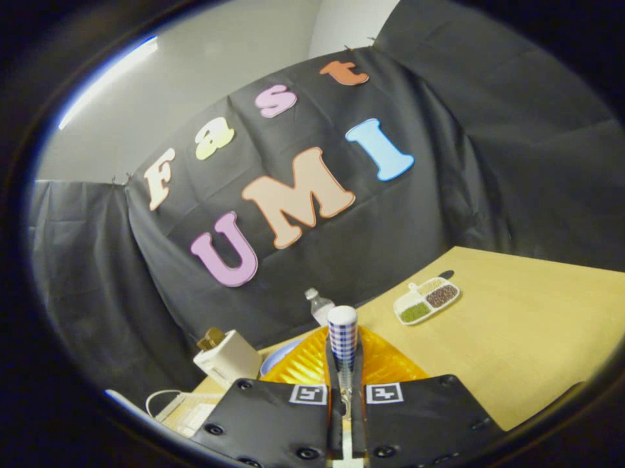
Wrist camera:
What's the depth to the point at (x=204, y=151)?
A: 528 millimeters B: 888 millimeters
-> B
What's the depth to the point at (x=323, y=268)?
A: 838 millimeters B: 1322 millimeters C: 531 millimeters
-> A
How long would a straight line from the point at (x=350, y=149) to the point at (x=269, y=350) be?
A: 92 millimeters B: 969 millimeters C: 201 millimeters D: 442 millimeters
-> B
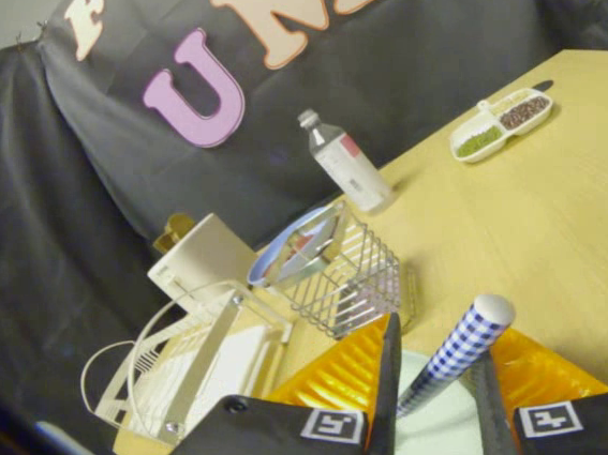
What's the depth to the point at (x=164, y=111)?
A: 291 millimeters B: 938 millimeters C: 523 millimeters
-> B
What's the depth to the point at (x=436, y=16)?
A: 593 millimeters B: 286 millimeters
-> A
How long would a straight line from the point at (x=448, y=90) to the point at (x=353, y=169) be?
A: 818 millimeters B: 403 millimeters C: 1659 millimeters
-> B
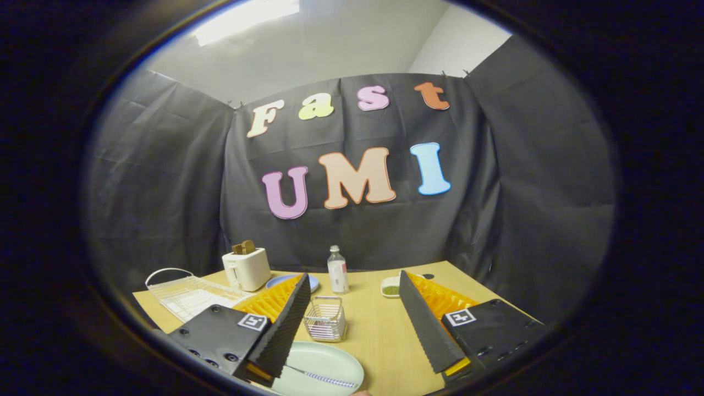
What's the depth to the point at (x=402, y=248)?
A: 865 millimeters B: 408 millimeters
-> A
What's the depth to the point at (x=430, y=109)?
A: 877 millimeters B: 3049 millimeters C: 1635 millimeters
-> A
How long would a straight line from the point at (x=384, y=125) to the point at (x=421, y=221) be?
A: 638 millimeters B: 448 millimeters
-> A
